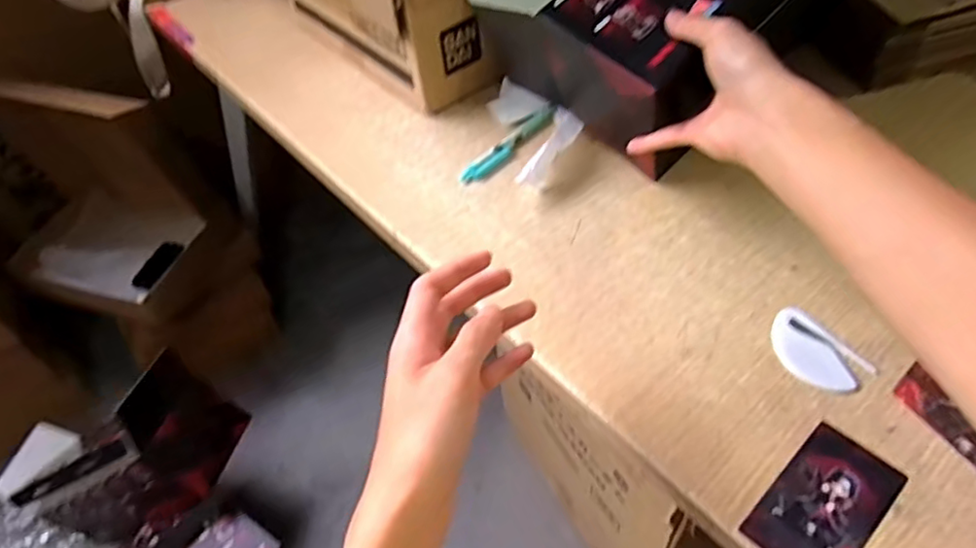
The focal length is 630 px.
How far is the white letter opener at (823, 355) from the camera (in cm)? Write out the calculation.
Edges: (772, 321), (859, 388)
Physical size across the view ≈ 8.2 cm
Size in the image = √((859 − 772)² + (388 − 321)²) = 110 px
Depth = focal length × physical size ÷ size in the image = 630 × 8.2 ÷ 110 = 47.0 cm
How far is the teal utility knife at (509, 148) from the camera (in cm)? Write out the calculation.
Edges: (462, 183), (555, 108)
Physical size across the view ≈ 12.2 cm
Size in the image = √((555 − 462)² + (183 − 108)²) = 119 px
Depth = focal length × physical size ÷ size in the image = 630 × 12.2 ÷ 119 = 64.6 cm
